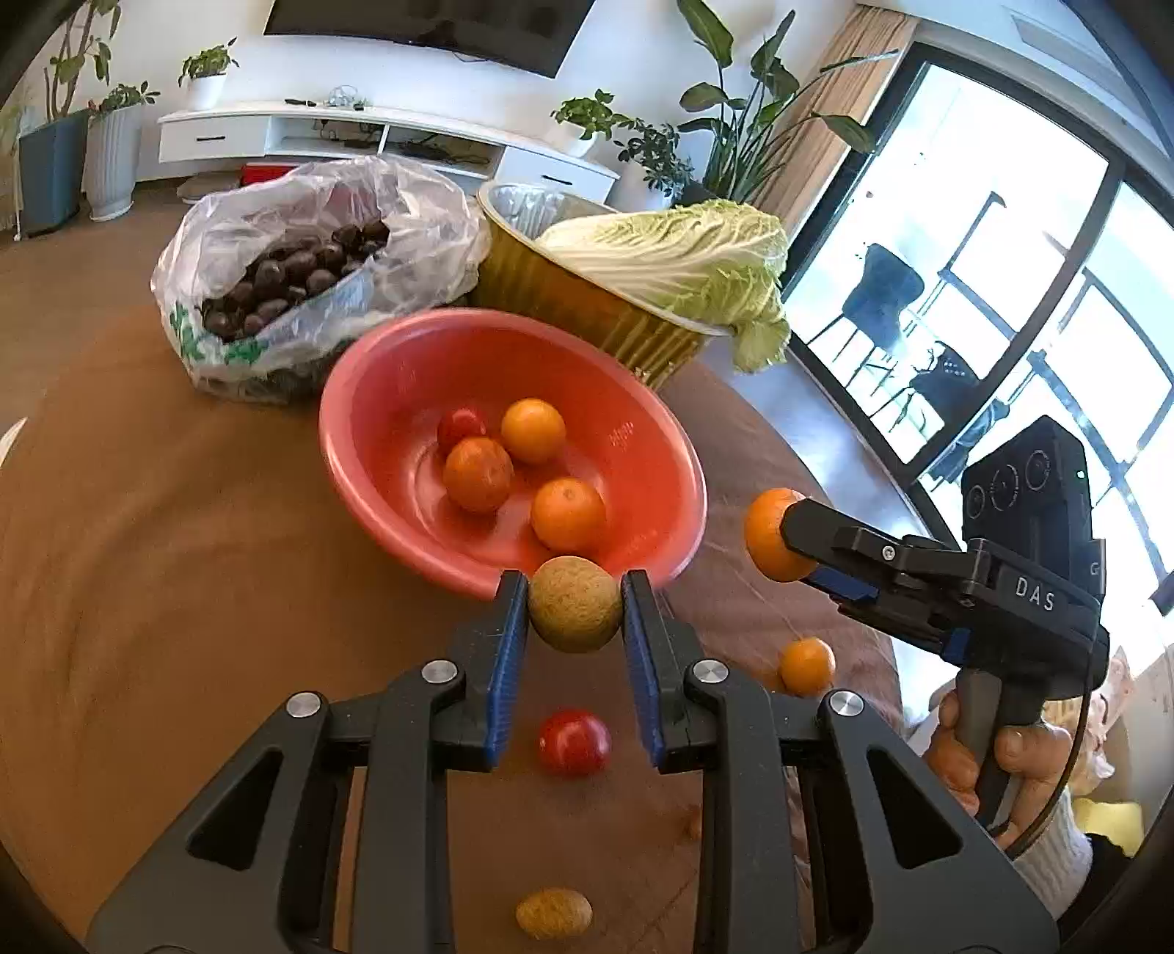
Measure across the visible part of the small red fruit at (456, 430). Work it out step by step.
Actual span ≈ 2.7 cm
Opposite edges: (436, 441), (480, 418)
Span in the image = √((480 − 436)² + (441 − 418)²) = 50 px
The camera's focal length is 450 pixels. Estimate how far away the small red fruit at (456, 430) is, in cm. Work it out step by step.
Depth = focal length × actual span ÷ span in the image = 450 × 2.7 ÷ 50 = 24.3 cm
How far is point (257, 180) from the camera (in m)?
1.237
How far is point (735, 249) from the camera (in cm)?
29.2
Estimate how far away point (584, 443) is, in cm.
29.0
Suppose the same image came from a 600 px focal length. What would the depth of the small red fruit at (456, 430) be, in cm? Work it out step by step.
Depth = focal length × actual span ÷ span in the image = 600 × 2.7 ÷ 50 = 32.4 cm
